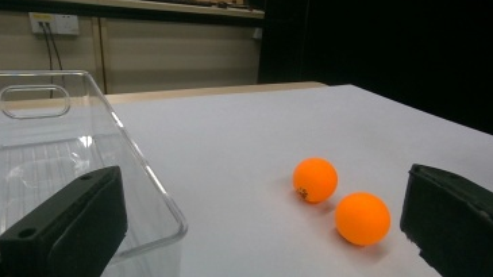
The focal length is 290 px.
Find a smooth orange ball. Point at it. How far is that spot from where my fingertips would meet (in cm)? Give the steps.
Where the fingertips would meet: pixel (258, 177), depth ≈ 11.4 cm
Smooth orange ball: pixel (361, 211), depth ≈ 21.2 cm
Forward = object depth - fingertip depth = 21.2 - 11.4 = 9.8 cm
Right of the fingertips ≈ 8.3 cm
Down from the fingertips ≈ 3.1 cm
Total distance = sqrt(forward^2 + right^2 + down^2) = sqrt(9.8^2 + 8.3^2 + 3.1^2) = 13.2 cm
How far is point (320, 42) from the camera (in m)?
1.361
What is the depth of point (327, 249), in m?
0.223
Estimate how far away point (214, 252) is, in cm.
20.6
